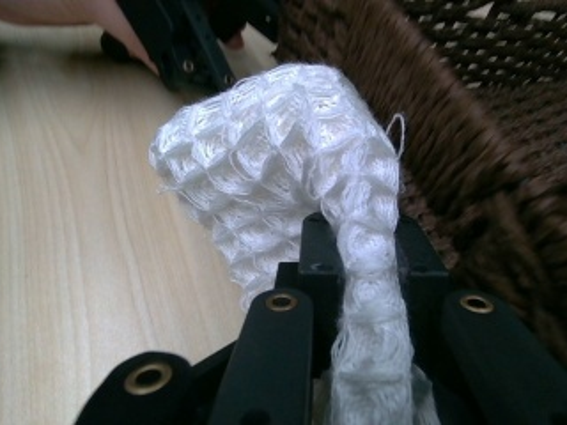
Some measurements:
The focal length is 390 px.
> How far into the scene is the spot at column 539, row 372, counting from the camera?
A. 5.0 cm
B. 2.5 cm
A
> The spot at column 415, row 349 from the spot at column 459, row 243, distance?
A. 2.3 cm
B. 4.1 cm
A
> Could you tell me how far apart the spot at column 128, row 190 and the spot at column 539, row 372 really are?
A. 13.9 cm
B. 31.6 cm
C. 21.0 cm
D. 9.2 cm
C
